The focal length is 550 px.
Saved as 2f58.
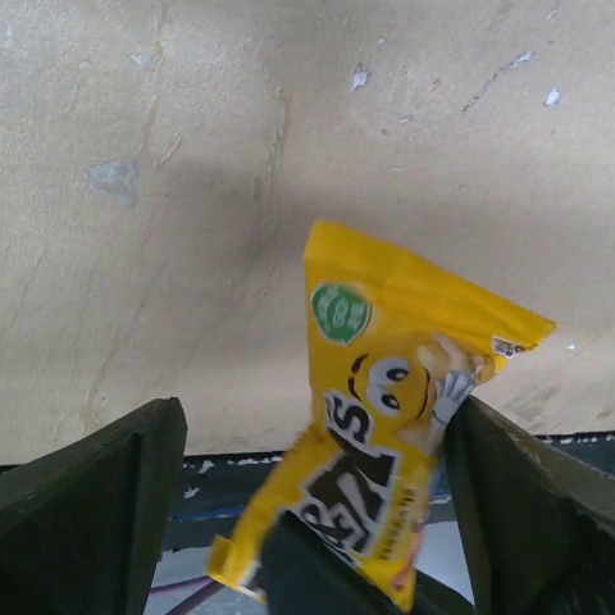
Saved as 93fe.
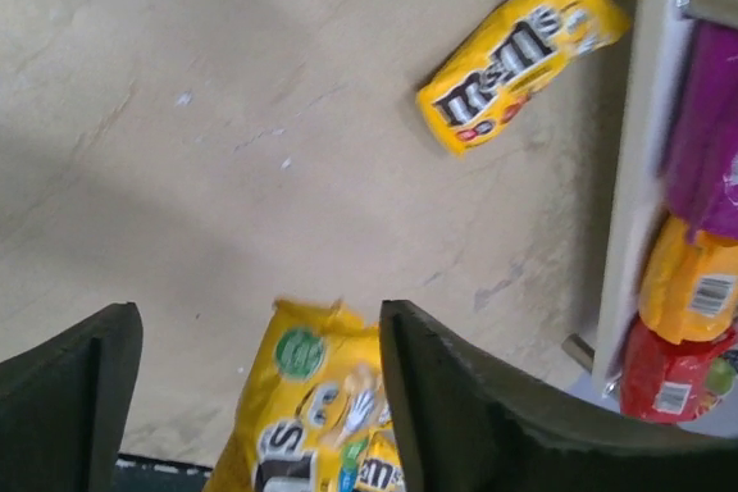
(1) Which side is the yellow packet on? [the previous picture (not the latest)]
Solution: right
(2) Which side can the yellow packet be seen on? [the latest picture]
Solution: right
